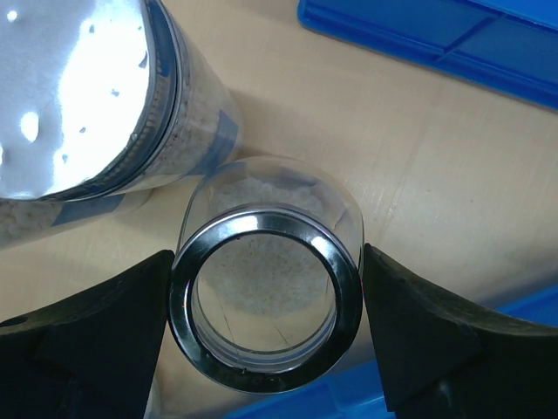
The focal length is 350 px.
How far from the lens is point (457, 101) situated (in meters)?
0.21

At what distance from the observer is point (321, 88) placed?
0.21 metres

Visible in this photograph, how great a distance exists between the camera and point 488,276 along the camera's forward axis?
227mm

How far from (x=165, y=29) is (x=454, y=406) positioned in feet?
0.31

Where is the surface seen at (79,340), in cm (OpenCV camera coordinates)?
(-4.9, 3.1, 8.3)

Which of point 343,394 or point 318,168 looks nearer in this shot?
point 343,394

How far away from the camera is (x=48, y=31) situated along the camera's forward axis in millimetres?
66

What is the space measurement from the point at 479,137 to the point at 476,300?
10.7 centimetres

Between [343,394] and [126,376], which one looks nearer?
[126,376]

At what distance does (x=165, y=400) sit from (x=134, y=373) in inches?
6.21

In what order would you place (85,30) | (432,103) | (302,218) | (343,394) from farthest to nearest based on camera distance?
(432,103) → (343,394) → (302,218) → (85,30)

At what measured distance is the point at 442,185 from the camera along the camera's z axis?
0.22m

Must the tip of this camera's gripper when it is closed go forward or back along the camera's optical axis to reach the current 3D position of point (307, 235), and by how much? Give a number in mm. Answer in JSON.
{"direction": "back", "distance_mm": 28}

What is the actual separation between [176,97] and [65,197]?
0.109 ft

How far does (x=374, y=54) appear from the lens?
0.21m

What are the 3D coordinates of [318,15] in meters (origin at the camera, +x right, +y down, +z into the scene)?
(0.021, -0.111, 0.193)

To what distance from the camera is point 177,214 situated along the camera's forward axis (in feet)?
0.73

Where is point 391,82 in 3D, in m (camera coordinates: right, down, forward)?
(0.068, -0.080, 0.211)

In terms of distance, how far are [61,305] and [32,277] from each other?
0.581 ft

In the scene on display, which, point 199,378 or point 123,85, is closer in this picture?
point 123,85

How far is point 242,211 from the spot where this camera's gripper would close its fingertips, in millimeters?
34

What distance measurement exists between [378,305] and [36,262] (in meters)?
0.23

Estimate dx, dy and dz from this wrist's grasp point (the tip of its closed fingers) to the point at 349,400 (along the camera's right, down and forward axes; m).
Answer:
(0.042, 0.082, 0.035)

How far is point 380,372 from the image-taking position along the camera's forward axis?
0.391 ft

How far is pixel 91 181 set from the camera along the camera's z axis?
7.2cm

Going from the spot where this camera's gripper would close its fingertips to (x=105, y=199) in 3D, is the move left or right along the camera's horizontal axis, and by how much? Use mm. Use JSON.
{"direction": "left", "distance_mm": 74}

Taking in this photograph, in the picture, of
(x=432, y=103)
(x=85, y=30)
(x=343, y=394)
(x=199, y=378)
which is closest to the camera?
(x=85, y=30)
